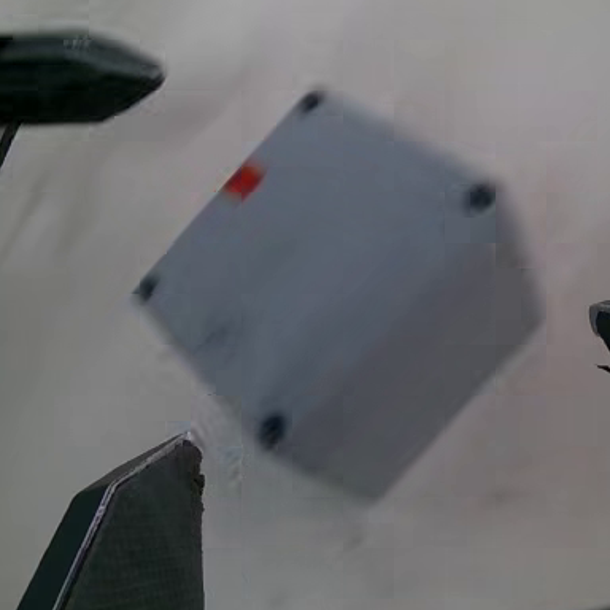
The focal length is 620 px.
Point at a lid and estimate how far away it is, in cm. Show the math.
Pixel: (312, 291)
Edges: (233, 414), (465, 164)
Size in the image = √((465 - 233)² + (414 - 164)²) = 341 px
Actual size ≈ 8.2 cm
Depth = focal length · actual size / size in the image = 620 · 8.2 / 341 = 14.9 cm
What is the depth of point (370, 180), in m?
0.158
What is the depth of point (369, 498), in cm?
17.7
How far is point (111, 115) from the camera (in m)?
0.238
